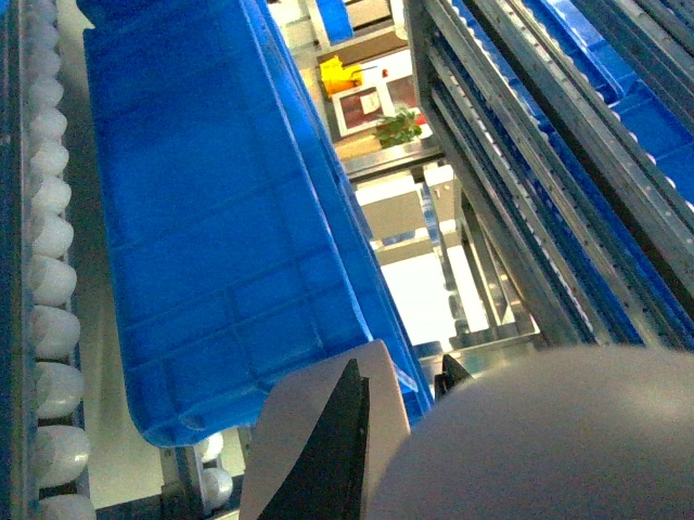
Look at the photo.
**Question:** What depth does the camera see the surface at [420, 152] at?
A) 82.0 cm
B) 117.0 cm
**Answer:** B)

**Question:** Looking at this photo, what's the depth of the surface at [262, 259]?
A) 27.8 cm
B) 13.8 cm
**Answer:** A)

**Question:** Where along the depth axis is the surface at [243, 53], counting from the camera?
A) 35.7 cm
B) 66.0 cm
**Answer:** A)

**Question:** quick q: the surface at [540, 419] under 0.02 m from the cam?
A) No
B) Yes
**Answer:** A)

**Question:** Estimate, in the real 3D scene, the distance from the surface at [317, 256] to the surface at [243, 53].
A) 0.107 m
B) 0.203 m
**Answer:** B)

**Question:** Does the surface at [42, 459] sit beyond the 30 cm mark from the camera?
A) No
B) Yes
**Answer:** A)

